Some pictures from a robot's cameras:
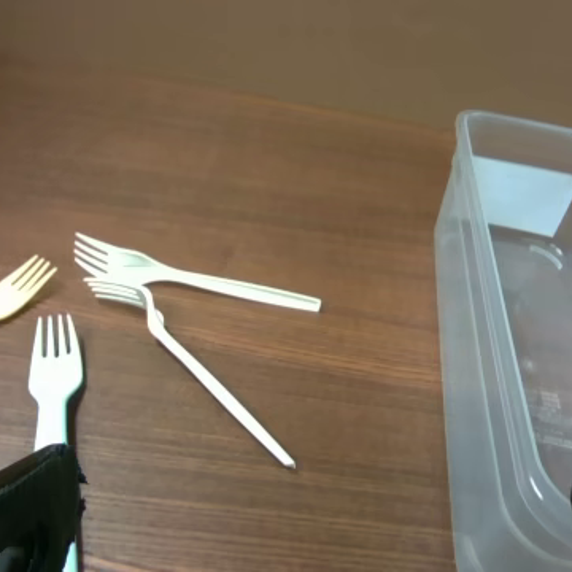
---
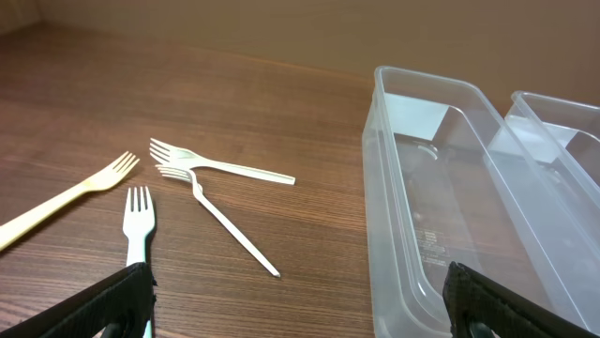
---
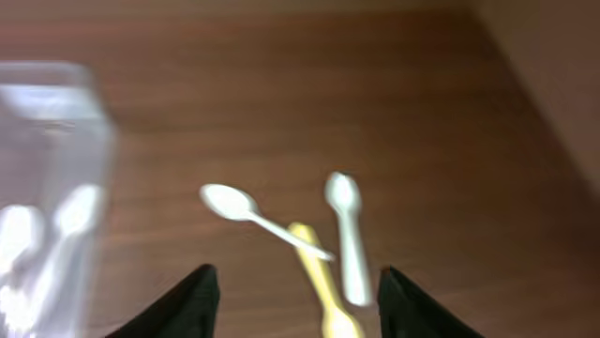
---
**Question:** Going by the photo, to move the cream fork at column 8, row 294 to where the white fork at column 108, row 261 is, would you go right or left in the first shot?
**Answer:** Right

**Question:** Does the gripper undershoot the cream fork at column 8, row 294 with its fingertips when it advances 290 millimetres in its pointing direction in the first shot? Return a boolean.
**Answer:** False

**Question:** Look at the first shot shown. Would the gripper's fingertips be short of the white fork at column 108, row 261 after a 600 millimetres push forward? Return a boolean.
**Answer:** False

